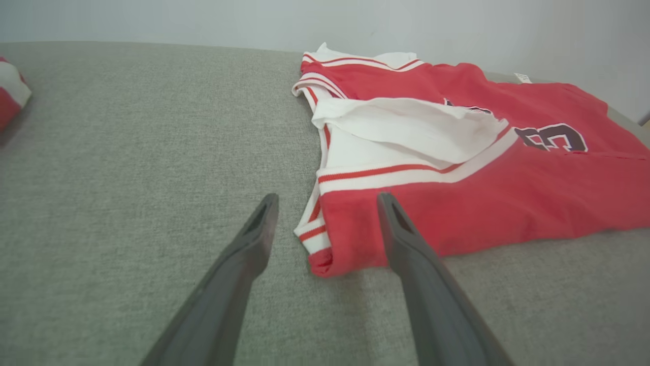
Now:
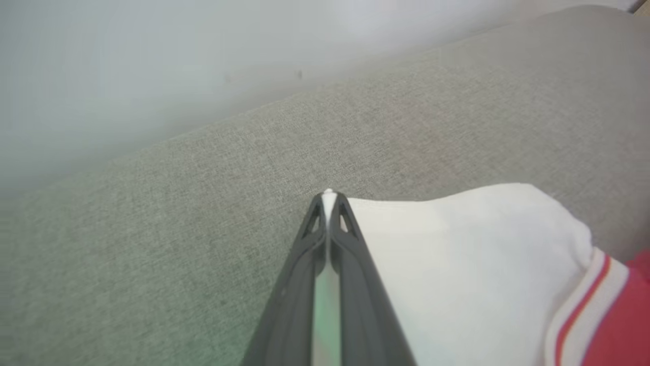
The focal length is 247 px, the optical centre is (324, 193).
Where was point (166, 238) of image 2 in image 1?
[293, 56]
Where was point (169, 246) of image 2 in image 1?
[294, 58]
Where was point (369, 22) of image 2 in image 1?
[409, 52]
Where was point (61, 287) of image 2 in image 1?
[252, 54]
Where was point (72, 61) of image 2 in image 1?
[257, 19]
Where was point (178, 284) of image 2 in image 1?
[295, 63]
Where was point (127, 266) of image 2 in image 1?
[277, 56]
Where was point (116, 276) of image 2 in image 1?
[273, 57]
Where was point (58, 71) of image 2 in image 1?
[248, 21]
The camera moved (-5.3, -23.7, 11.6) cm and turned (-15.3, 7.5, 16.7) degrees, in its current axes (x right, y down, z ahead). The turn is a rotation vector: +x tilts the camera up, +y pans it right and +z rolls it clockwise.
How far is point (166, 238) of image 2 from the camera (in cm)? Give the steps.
Same point in image 1: (293, 56)
Lens distortion: small
Without the rotation = (293, 56) rotated by (15.3, -7.5, -16.7) degrees = (189, -30)
Shift in y = -30 − 238 = -268 px
Pixels from centre = -30 − 193 = -223 px
Depth = (focal length × move down − pixels from centre × move ahead) / shift = (247 × (-23.7) − (-223) × 11.6) / (-268) = (-5853.9 − (-2586.8)) / (-268) = -3267.1 / (-268) = 12.2 cm
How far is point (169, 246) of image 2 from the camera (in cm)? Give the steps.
Same point in image 1: (294, 58)
Lens distortion: small
Without the rotation = (294, 58) rotated by (15.3, -7.5, -16.7) degrees = (191, -28)
Shift in y = -28 − 246 = -274 px
Pixels from centre = -28 − 193 = -221 px
Depth = (focal length × move down − pixels from centre × move ahead) / shift = (247 × (-23.7) − (-221) × 11.6) / (-274) = (-5853.9 − (-2563.6)) / (-274) = -3290.3 / (-274) = 12.0 cm
